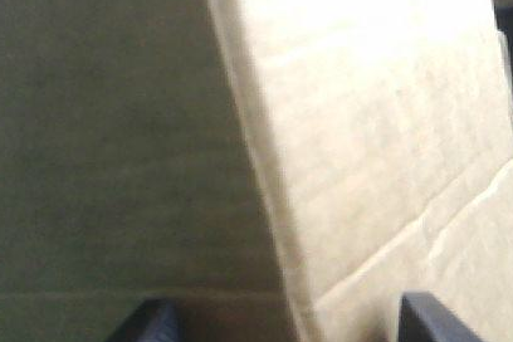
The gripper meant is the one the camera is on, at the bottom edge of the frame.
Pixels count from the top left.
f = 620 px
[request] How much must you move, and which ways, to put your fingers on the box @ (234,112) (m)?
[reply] 0.009 metres left, 0.047 metres up, 0.008 metres back
